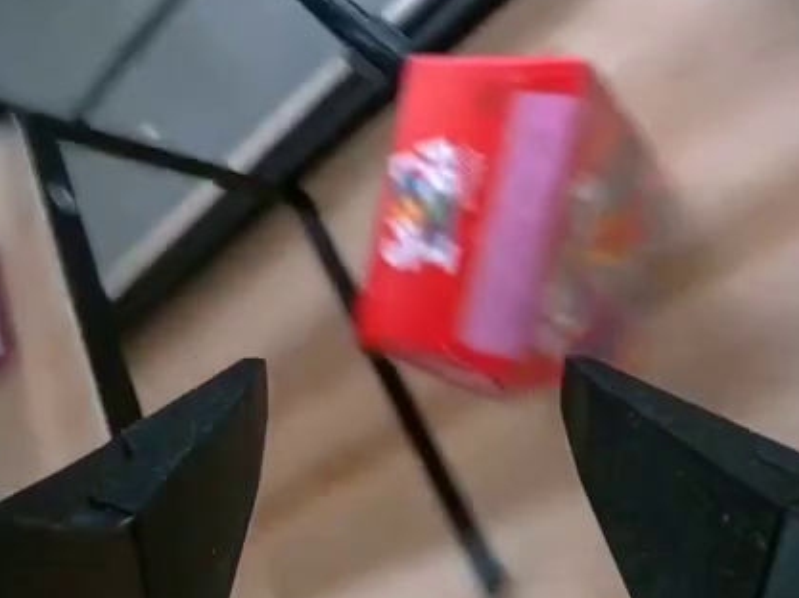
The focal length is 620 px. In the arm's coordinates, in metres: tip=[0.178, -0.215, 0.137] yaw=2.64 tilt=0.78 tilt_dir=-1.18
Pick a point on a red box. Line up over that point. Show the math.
Red box: pixel (514, 236)
Going straight down, the gripper lands at: (500, 373)
Offset right in the picture: about 0.003 m
Offset up in the picture: about 0.029 m
Picture right, in the arm's axes = (cos(yaw), sin(yaw)) = (cos(2.64), sin(2.64)) = (-0.877, 0.481)
Picture up, in the arm's axes = (-sin(yaw), cos(yaw)) = (-0.481, -0.877)
Move = offset right * picture right + offset up * picture up = 0.003 * (-0.877, 0.481) + 0.029 * (-0.481, -0.877) = (-0.017, -0.024) m
New position = tip + move = (0.178, -0.215) + (-0.017, -0.024) = (0.161, -0.239) m
Length of the move = sqrt((-0.017)^2 + (-0.024)^2) = 0.029 m
Lined up before the move (within 0.02 m)? 0.029 >= 0.02, so no
